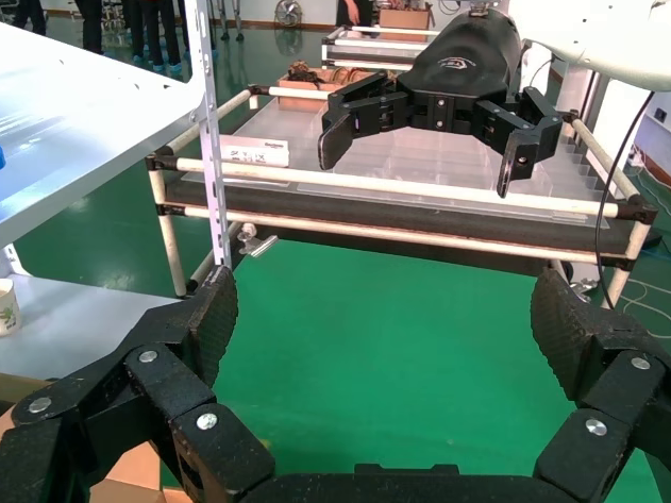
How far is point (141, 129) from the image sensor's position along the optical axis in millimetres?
527

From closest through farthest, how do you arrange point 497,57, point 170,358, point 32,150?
point 170,358, point 497,57, point 32,150

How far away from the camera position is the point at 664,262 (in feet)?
7.03

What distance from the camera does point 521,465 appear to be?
0.49 meters

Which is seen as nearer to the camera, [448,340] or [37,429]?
[37,429]

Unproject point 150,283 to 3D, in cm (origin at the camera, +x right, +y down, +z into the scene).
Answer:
(-75.0, 13.1, 192.5)

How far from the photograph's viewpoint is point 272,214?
1086 mm

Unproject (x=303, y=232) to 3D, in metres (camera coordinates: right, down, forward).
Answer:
(-0.073, -0.045, 1.099)

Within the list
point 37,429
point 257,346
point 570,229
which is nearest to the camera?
point 37,429

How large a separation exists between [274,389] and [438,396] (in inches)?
8.05

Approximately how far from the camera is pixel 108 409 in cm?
10.1

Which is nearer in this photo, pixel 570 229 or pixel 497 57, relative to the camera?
pixel 497 57

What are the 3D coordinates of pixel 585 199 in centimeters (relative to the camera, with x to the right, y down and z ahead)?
(55.3, -11.5, 99.1)

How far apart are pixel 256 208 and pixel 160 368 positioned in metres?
1.00

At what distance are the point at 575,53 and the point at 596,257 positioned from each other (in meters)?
0.56

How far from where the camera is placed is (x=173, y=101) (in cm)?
59.9

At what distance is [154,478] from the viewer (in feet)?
1.36

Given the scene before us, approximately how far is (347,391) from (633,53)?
0.51 meters

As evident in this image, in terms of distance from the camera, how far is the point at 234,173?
107.1cm

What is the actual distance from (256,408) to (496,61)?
1.466 feet

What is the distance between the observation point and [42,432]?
0.286ft

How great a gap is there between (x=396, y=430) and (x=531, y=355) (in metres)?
0.23
